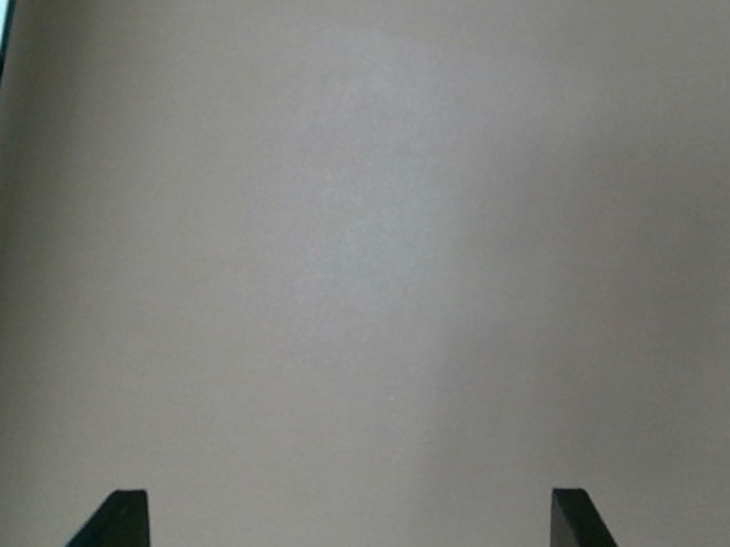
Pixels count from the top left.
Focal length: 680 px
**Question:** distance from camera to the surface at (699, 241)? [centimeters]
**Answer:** 47.6 cm

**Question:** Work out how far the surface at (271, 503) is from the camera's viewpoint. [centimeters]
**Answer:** 54.3 cm

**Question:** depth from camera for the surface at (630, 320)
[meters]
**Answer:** 0.489 m

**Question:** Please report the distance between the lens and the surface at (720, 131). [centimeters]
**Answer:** 46.6 cm

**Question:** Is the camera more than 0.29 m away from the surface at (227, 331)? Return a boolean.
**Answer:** true

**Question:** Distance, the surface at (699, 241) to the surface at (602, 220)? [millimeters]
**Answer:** 70 mm

